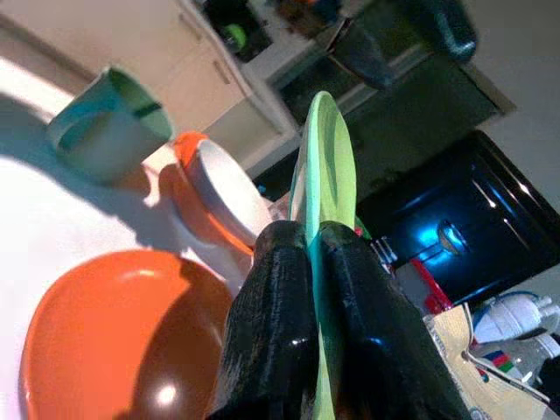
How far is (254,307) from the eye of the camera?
62 millimetres

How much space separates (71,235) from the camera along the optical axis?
25.5 centimetres

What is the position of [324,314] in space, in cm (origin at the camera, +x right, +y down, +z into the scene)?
(0.9, 2.2, 7.1)

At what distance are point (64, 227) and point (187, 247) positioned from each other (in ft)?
0.499

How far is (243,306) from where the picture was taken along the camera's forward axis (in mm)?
64

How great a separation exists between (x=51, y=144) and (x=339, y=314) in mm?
315

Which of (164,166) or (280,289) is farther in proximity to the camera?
(164,166)

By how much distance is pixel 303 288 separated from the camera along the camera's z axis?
0.215ft

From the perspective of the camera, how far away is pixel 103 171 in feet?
1.058

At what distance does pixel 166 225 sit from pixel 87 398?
0.206 m

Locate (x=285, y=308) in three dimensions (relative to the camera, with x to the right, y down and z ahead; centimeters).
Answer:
(0.1, 1.8, 6.1)

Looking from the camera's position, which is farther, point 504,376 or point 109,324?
point 504,376

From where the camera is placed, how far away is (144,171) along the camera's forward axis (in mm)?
402

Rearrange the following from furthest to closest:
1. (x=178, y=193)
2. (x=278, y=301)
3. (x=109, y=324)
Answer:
(x=178, y=193)
(x=109, y=324)
(x=278, y=301)

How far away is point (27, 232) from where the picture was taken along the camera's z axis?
8.80 inches

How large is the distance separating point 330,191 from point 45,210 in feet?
0.661

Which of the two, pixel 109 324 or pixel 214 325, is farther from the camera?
pixel 214 325

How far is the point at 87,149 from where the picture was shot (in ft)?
0.995

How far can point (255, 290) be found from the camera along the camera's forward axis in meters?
0.066

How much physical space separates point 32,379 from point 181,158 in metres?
0.263

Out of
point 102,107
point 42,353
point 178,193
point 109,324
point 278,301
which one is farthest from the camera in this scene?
point 178,193

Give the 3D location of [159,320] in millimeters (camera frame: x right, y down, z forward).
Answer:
(-94, 90, 274)

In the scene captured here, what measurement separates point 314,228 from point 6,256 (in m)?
0.203
